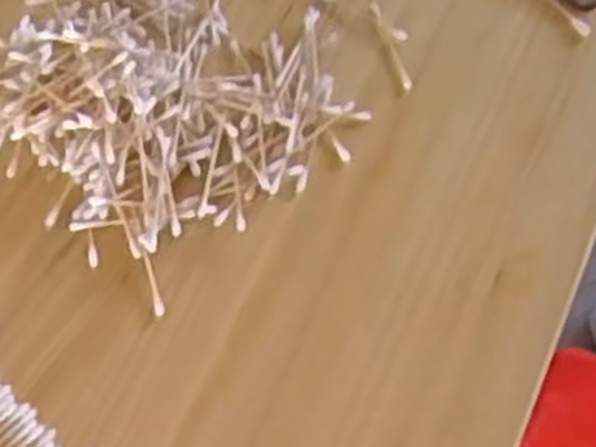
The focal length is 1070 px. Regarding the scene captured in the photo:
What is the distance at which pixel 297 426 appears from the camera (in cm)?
55.1

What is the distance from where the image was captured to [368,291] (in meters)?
0.585

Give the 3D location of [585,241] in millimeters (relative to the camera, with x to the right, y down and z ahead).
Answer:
(161, 10, 586)

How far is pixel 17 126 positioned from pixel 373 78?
21.2 centimetres

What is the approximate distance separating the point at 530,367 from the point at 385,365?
76 millimetres

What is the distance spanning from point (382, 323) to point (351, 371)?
0.105 feet

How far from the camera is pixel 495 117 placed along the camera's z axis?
642 millimetres

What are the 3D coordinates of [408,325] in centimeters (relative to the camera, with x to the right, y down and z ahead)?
(6.0, 5.5, 57.5)

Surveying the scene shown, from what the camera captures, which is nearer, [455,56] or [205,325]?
[205,325]

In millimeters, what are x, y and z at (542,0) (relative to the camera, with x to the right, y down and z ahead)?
(157, -143, 671)

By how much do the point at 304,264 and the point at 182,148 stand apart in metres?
0.103

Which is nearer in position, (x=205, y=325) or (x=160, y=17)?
(x=205, y=325)

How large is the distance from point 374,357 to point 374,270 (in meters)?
0.051

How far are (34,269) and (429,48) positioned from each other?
269 millimetres

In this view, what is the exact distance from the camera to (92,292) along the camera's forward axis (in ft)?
1.950

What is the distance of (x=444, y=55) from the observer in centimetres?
65.6

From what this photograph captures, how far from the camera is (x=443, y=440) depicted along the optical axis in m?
0.545

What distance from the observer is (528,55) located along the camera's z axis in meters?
0.659

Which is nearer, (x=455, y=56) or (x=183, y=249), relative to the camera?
(x=183, y=249)

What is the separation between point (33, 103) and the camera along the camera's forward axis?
2.083 ft

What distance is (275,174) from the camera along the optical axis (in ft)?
2.016
